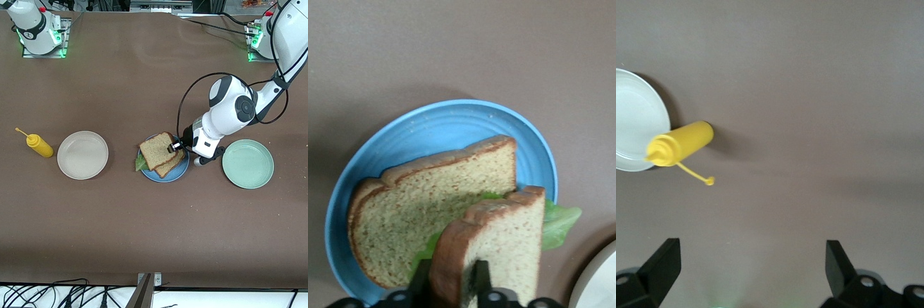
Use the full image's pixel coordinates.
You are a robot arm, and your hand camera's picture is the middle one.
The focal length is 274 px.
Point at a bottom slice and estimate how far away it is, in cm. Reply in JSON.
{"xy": [420, 211], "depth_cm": 21.1}
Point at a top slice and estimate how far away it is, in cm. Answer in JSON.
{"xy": [497, 261], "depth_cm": 16.4}
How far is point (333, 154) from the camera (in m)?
0.191
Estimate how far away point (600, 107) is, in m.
0.283
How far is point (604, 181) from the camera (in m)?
0.328
